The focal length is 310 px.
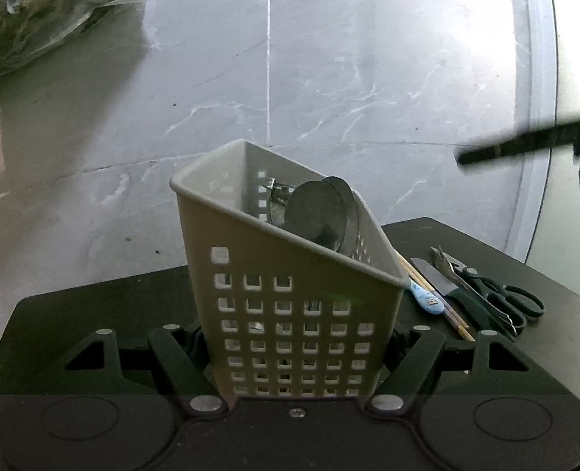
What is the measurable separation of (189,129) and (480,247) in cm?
45.7

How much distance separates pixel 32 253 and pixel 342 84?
1.536 feet

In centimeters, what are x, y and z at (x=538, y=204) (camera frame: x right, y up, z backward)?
(74.0, 9.7, -70.0)

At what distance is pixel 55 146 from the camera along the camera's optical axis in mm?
264

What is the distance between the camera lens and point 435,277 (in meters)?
0.351

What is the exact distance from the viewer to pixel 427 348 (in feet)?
0.274

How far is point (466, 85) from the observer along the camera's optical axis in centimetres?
48.9

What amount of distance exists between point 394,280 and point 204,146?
0.311m

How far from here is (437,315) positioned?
28.7 centimetres

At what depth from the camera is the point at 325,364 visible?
10.7cm

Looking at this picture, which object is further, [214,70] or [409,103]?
[409,103]

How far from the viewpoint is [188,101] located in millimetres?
318

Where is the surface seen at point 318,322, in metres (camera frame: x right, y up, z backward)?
(0.009, -0.029, -0.099)

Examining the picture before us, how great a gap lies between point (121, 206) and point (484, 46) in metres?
0.734

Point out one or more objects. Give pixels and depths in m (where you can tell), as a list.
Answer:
- black table (576, 341)
- caddy (293, 285): 0.094 m

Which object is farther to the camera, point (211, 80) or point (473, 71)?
point (473, 71)

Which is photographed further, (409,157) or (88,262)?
(409,157)

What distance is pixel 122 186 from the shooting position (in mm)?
319
